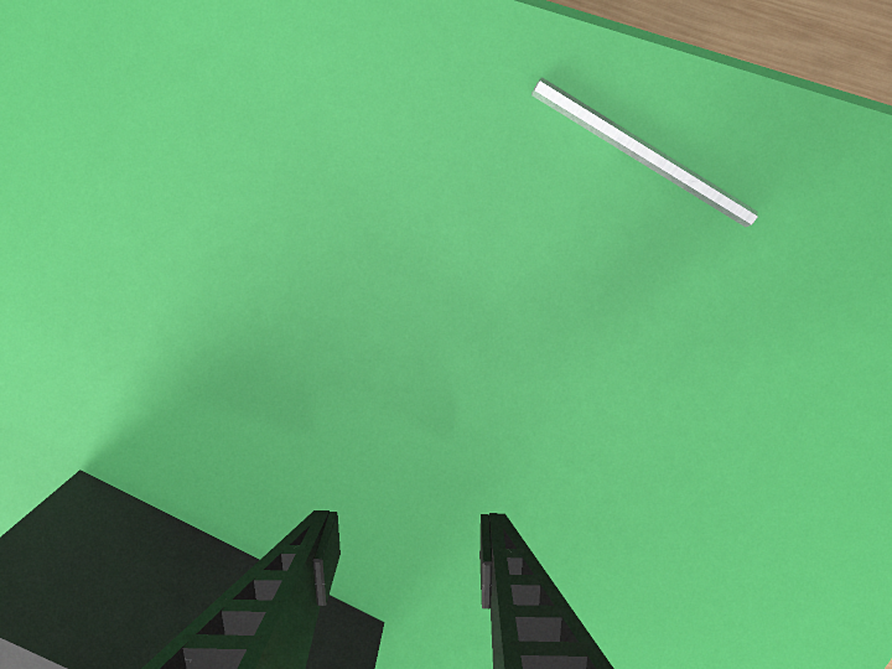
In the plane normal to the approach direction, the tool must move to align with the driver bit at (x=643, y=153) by 5 cm right and 7 cm up.
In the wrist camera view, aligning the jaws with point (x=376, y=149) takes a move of 1 cm left and 7 cm up.
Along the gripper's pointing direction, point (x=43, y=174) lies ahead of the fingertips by 3 cm.
